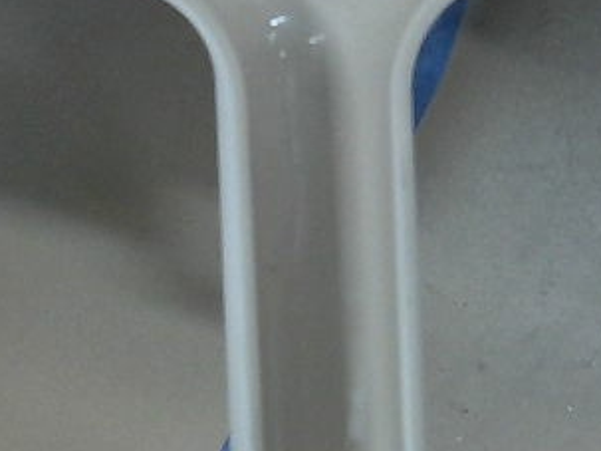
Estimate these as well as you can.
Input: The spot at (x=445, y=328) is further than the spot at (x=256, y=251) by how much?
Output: 11 centimeters
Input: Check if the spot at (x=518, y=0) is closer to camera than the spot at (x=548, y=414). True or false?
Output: True
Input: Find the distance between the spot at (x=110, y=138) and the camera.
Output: 24 centimeters
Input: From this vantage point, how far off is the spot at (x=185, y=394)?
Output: 26 centimeters
